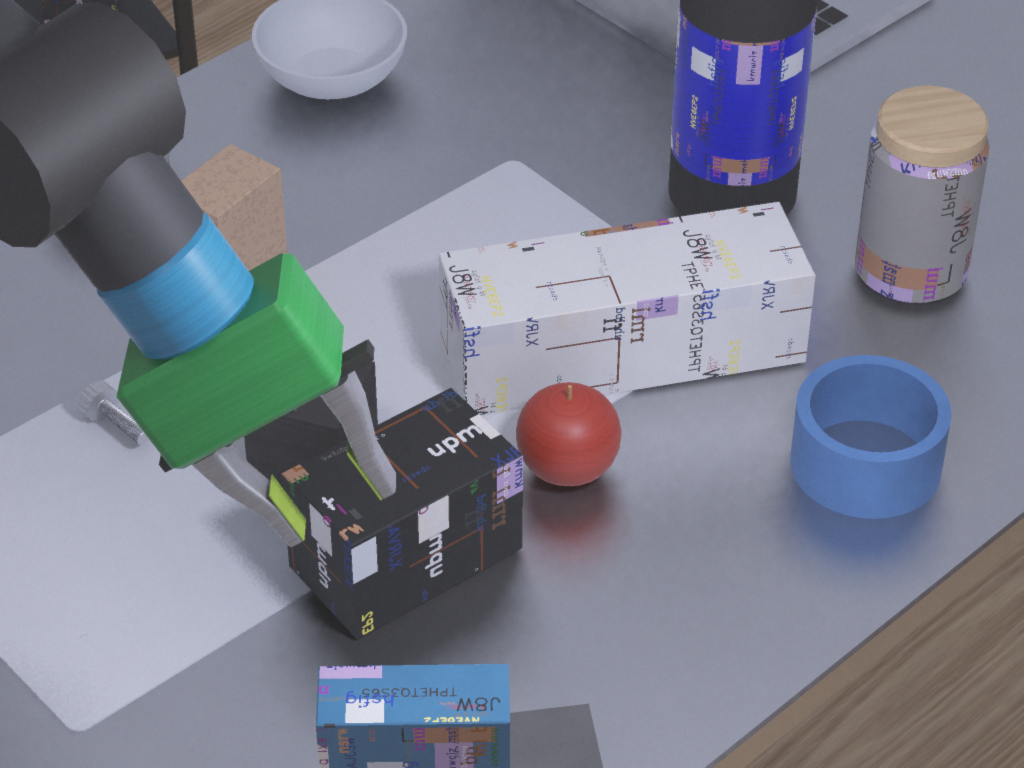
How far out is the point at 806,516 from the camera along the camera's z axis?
1.508 meters

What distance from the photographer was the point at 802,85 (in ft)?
5.383

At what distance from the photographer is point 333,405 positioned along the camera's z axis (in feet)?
3.758

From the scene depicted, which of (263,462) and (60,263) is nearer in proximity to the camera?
(263,462)

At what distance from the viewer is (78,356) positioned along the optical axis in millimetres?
1608

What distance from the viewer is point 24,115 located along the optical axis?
3.411 feet

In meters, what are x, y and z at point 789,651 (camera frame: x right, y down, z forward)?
(0.157, 0.151, 1.432)

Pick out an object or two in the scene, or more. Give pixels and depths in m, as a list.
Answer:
- bowl [329, 45]: 1.843 m

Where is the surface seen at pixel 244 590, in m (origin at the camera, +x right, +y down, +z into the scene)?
(-0.155, 0.119, 1.462)

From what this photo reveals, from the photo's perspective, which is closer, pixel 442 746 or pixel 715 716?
pixel 442 746

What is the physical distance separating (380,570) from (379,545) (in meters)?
0.020

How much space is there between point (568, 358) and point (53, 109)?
562mm

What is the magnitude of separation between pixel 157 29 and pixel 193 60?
0.181 ft

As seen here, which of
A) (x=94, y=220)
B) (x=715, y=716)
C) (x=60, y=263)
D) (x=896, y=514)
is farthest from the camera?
(x=60, y=263)

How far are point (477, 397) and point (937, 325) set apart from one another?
0.309 meters

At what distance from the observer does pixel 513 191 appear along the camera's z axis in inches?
68.01

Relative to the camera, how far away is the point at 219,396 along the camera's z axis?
3.686 ft

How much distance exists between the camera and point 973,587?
2.435 meters
